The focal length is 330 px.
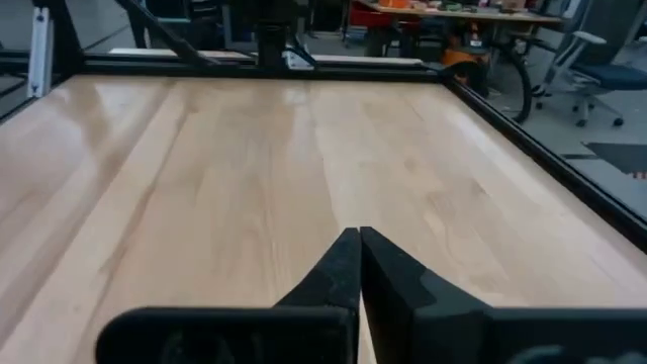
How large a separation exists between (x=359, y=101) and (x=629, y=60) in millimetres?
3821

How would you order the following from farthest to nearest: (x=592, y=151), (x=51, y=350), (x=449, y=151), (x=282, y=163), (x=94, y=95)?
(x=592, y=151), (x=94, y=95), (x=449, y=151), (x=282, y=163), (x=51, y=350)

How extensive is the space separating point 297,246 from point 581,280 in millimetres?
254

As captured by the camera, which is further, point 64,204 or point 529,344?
point 64,204

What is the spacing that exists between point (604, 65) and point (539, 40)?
65.0 cm

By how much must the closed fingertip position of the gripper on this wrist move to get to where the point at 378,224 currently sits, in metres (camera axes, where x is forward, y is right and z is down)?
(0.218, 0.042, 0.023)

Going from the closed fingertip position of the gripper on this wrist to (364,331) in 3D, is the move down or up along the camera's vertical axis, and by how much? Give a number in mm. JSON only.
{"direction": "down", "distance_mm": 88}

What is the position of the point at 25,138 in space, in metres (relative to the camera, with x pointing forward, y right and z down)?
(0.407, -0.377, -0.057)

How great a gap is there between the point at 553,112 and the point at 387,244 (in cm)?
359.8

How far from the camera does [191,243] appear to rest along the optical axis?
0.29 m

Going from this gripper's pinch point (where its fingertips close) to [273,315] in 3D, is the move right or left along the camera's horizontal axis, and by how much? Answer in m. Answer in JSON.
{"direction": "left", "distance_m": 0.016}

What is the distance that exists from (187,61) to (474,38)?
2.94 m

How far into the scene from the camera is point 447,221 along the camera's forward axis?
33.8 cm

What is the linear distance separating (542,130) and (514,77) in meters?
0.88

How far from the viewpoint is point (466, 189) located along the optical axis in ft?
1.27

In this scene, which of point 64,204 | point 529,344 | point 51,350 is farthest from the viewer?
point 64,204

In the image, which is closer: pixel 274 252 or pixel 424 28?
pixel 274 252

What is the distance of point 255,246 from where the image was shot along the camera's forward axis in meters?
0.29

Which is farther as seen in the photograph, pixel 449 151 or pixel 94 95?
pixel 94 95

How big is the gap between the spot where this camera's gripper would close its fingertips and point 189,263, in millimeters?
210

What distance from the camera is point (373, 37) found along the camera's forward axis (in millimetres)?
2951

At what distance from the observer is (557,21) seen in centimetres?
293.8

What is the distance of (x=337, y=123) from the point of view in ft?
1.66

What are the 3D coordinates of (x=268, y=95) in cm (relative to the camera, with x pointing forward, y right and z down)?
(57.6, -10.1, -15.5)

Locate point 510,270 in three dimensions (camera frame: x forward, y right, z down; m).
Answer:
(0.291, 0.165, 0.078)

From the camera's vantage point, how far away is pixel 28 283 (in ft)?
0.81

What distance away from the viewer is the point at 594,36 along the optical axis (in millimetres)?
2573
